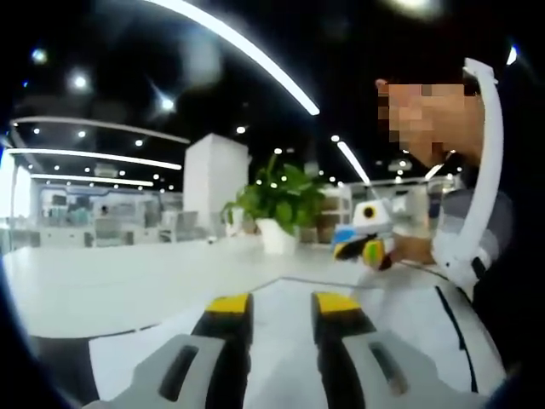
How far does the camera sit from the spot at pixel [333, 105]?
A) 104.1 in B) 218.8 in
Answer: A)
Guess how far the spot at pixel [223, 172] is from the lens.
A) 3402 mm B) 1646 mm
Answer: A)
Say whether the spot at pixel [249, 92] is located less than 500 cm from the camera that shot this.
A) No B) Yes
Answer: B)
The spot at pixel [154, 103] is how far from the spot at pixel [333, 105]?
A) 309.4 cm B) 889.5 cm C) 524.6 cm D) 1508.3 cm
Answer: A)
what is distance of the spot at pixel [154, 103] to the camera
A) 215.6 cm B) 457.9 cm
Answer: A)
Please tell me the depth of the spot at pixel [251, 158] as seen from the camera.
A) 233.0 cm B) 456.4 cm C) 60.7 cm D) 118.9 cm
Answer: B)
